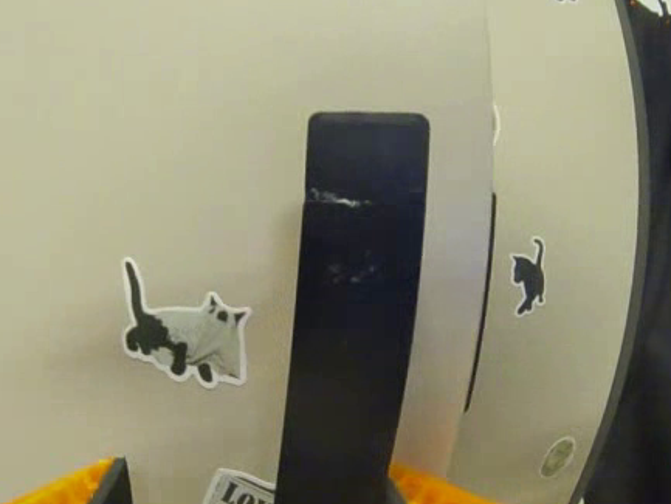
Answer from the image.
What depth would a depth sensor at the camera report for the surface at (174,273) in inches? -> 5.7
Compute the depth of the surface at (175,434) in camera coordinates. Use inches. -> 5.8
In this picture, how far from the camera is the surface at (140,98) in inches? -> 5.7
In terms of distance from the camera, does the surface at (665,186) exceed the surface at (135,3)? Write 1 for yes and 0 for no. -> 1
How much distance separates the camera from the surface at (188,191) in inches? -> 5.7
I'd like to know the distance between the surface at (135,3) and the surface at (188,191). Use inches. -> 3.2
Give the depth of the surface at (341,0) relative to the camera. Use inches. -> 5.4
